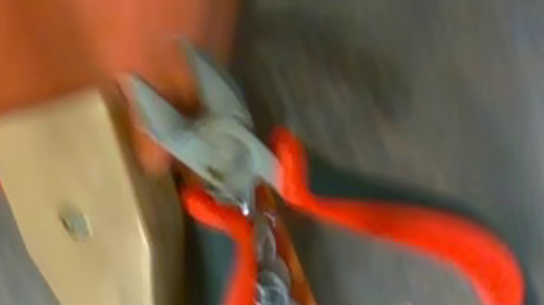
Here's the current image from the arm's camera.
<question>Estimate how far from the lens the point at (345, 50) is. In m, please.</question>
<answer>Around 0.154 meters.</answer>
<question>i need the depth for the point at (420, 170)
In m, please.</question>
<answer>Around 0.161 meters.</answer>
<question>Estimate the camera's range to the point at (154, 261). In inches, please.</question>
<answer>Around 5.0 inches.</answer>
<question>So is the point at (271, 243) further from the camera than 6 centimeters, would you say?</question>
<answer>Yes.</answer>
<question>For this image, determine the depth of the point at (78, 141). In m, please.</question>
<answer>Around 0.121 meters.</answer>
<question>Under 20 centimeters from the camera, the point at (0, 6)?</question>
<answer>Yes.</answer>
